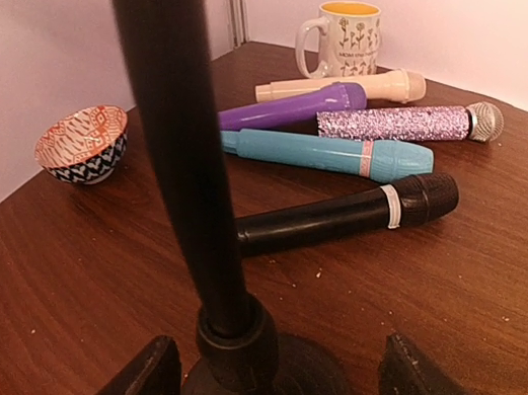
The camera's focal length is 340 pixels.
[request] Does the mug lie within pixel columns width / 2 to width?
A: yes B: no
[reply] A
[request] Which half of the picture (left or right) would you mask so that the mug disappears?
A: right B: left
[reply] A
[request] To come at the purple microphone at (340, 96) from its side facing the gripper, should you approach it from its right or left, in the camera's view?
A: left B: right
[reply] A
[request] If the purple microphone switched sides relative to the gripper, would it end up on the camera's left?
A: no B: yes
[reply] B
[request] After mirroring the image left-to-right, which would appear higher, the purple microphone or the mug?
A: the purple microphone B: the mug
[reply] B
